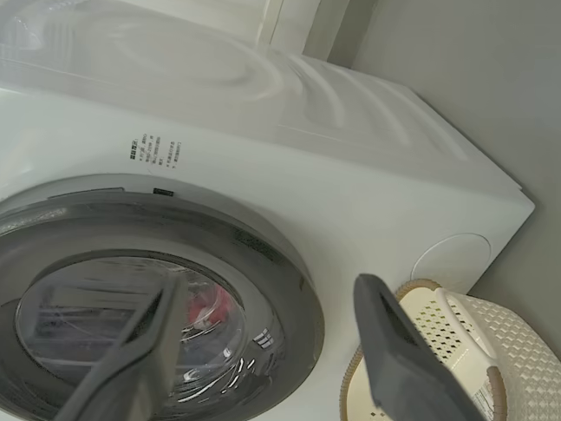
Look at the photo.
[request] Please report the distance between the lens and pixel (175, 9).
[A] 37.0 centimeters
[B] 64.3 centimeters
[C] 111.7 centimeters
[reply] C
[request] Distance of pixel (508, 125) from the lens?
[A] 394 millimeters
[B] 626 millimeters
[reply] B
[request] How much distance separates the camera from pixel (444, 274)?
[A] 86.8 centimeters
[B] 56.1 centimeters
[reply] B
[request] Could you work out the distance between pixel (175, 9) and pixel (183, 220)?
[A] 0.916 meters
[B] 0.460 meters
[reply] A
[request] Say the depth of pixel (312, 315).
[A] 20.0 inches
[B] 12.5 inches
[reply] A
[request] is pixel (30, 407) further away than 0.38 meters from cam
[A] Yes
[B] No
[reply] A
